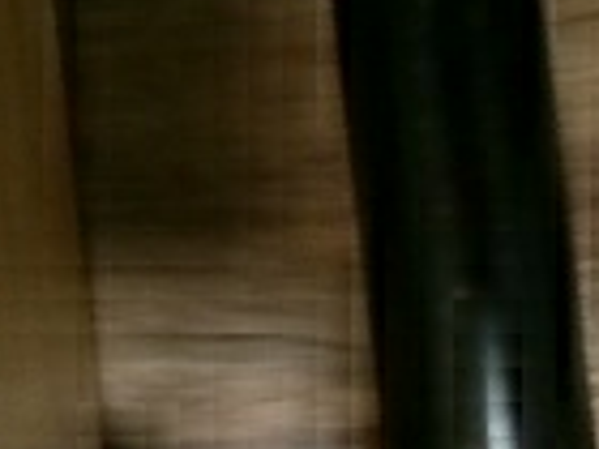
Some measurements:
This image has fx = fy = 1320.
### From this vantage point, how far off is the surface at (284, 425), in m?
Estimated at 0.196 metres.

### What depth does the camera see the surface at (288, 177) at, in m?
Close to 0.201 metres.

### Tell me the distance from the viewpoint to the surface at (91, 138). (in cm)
It's about 20.2 centimetres away.

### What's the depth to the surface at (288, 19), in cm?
Maybe 20.4 centimetres.

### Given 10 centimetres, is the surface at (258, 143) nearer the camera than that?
No.

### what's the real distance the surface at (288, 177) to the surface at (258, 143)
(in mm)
7 millimetres or so.

